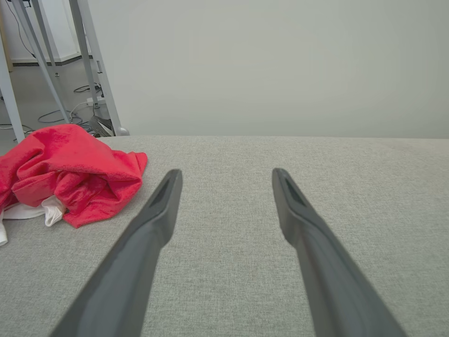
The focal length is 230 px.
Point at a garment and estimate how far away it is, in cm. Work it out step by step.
Pixel: (61, 174)
Opposite edges: (24, 139), (51, 224)
Size in the image = √((51 − 24)² + (224 − 139)²) = 89 px
Real size ≈ 11.1 cm
Depth = focal length × real size / size in the image = 230 × 11.1 / 89 = 28.7 cm
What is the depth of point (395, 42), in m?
0.535
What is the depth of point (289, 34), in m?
0.557
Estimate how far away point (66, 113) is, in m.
1.339
